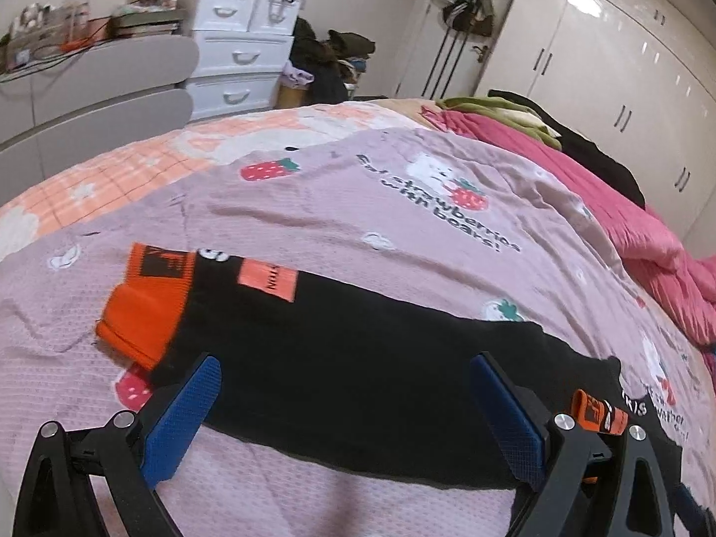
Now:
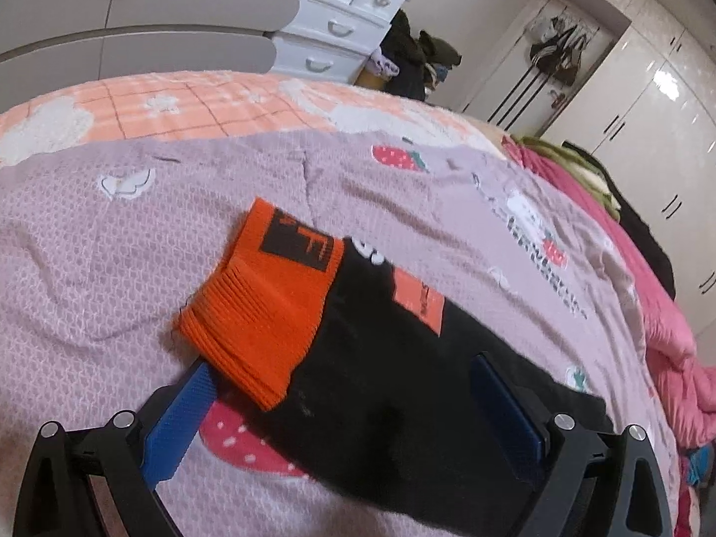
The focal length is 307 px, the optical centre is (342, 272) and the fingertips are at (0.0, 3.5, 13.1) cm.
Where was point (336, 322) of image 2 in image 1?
[194, 308]
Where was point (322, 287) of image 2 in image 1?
[182, 288]
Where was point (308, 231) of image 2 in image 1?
[168, 254]
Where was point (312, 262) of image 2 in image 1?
[172, 273]
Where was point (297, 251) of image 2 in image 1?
[161, 269]
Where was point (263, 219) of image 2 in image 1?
[139, 255]
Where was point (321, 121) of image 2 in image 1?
[203, 162]
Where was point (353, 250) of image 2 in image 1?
[201, 256]
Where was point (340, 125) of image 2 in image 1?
[220, 159]
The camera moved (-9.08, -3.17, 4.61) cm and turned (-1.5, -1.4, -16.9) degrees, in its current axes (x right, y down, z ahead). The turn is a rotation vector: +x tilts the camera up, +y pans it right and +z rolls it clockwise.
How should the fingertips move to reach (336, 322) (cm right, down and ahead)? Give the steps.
Match in image 1: (194, 308)
Lens distortion: too large to triangulate
Depth by eye: about 13.7 cm
Right of the camera = (x - centre x) * depth / focal length = (336 - 342) * 13.7 / 307 = -0.3 cm
Down from the camera = (y - centre y) * depth / focal length = (322 - 272) * 13.7 / 307 = 2.2 cm
Offset = (right, down, depth) - fingertips = (-0.3, 2.2, 13.7) - (0.0, 3.5, 13.1) = (-0.3, -1.3, 0.6) cm
Between the fingers? maybe
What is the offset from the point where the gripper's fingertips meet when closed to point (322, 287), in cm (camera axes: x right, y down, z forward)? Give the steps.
Match in image 1: (182, 288)
Lens distortion: too large to triangulate
Depth by eye: about 13.9 cm
Right of the camera = (x - centre x) * depth / focal length = (322 - 342) * 13.9 / 307 = -0.9 cm
Down from the camera = (y - centre y) * depth / focal length = (287 - 272) * 13.9 / 307 = 0.7 cm
Offset = (right, down, depth) - fingertips = (-0.9, 0.7, 13.9) - (0.0, 3.5, 13.1) = (-0.9, -2.8, 0.8) cm
Between the fingers? no
